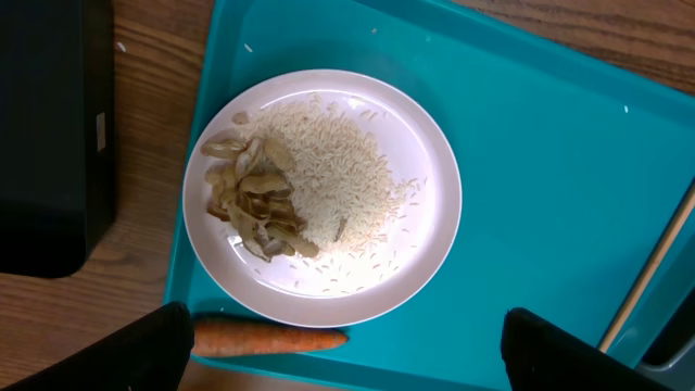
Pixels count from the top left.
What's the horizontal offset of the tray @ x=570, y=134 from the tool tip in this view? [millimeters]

right 161 mm

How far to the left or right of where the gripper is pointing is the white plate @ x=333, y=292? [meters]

left 0.011 m

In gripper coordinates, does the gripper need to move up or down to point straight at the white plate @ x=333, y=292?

down

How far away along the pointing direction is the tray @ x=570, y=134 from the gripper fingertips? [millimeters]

177 mm

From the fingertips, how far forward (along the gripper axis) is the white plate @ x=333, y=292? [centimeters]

14.6 cm

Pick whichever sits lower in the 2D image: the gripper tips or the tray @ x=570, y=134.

the gripper tips

